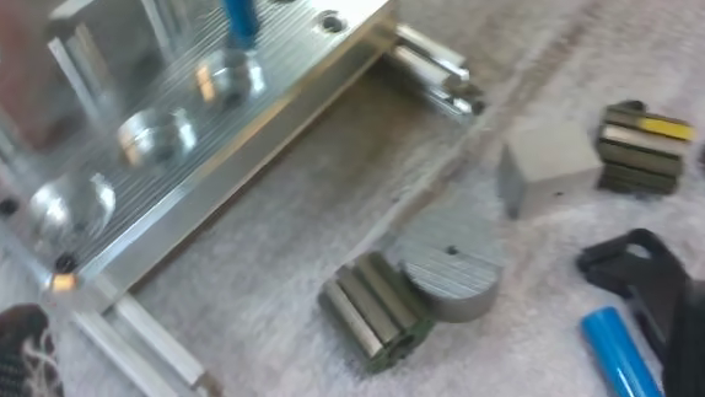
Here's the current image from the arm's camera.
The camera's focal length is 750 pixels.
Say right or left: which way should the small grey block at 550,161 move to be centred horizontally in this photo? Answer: left
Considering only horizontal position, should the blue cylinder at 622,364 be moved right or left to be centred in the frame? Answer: left
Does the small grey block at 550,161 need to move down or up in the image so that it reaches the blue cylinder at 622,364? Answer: down
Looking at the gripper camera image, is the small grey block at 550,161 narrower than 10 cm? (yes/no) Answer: Yes.
